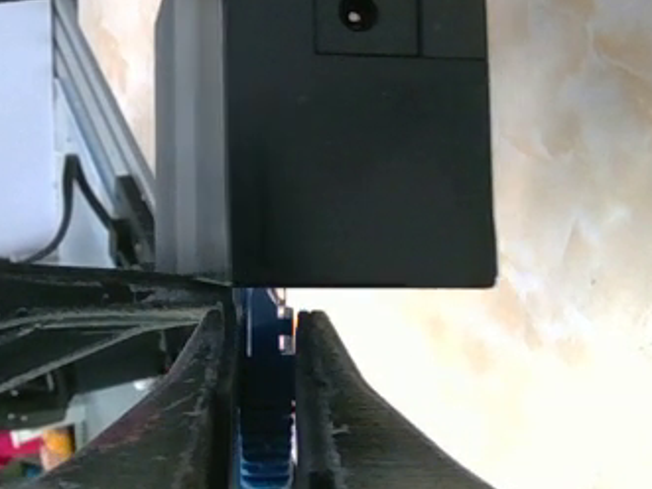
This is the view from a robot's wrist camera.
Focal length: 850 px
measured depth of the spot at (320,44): 85 millimetres.
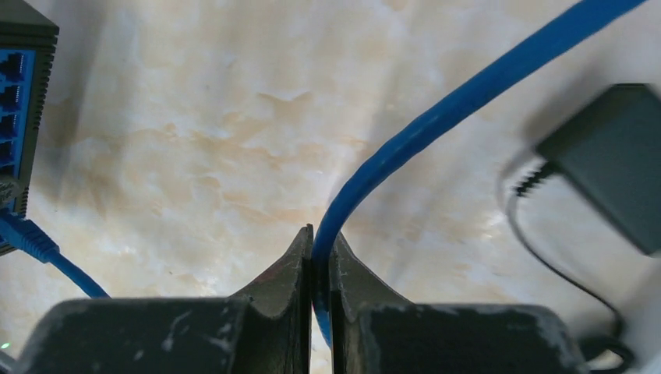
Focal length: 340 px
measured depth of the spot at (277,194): 175 millimetres.
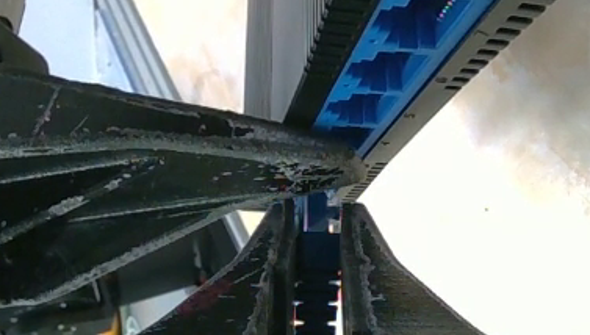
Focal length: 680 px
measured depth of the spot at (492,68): 173 millimetres.
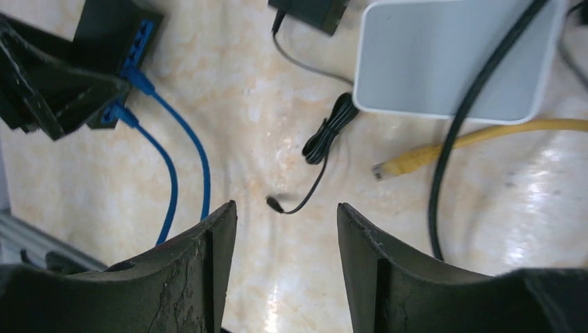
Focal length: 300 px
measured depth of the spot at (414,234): 224 millimetres.
